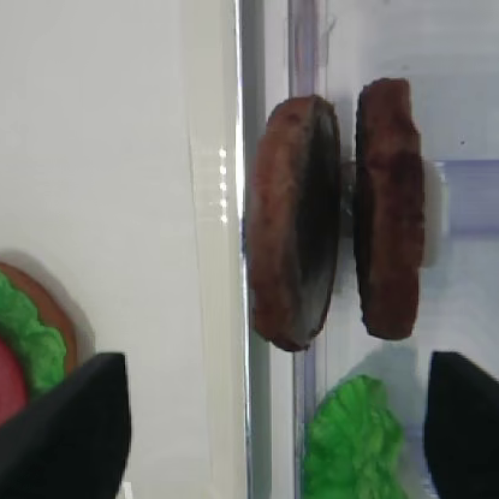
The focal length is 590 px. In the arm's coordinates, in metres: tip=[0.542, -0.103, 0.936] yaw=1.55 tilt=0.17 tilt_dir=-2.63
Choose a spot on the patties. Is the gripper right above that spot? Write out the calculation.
Patties: pixel (390, 205)
Going straight down, the gripper lands at: (293, 303)
Gap right in the image ≈ 0.028 m
Gap up in the image ≈ 0.033 m
Image right, in the arm's axes = (cos(yaw), sin(yaw)) = (cos(1.55), sin(1.55)) = (0.021, 1.000)
Image up, in the arm's axes = (-sin(yaw), cos(yaw)) = (-1.000, 0.021)
Move = gap right × image right + gap up × image up = 0.028 × (0.021, 1.000) + 0.033 × (-1.000, 0.021) = (-0.032, 0.029) m
Goal = tip + move = (0.542, -0.103) + (-0.032, 0.029) = (0.510, -0.074) m
Length of the move = √((-0.032)² + 0.029²) = 0.043 m
Lined up (within 0.02 m)? 0.043 ≥ 0.02, so no
